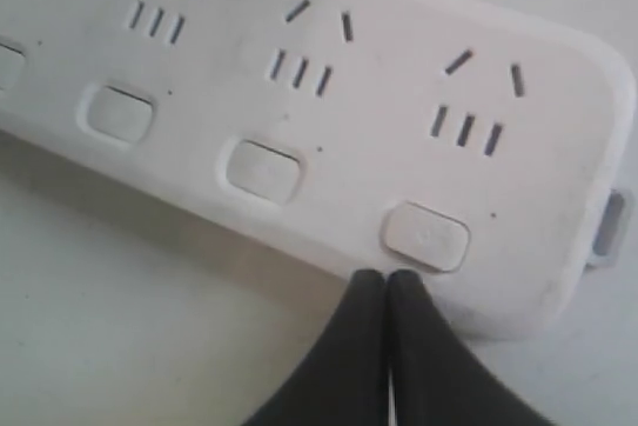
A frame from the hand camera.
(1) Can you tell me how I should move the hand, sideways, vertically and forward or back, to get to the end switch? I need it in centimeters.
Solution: 1.1 cm to the right, 2.0 cm up, 0.7 cm forward
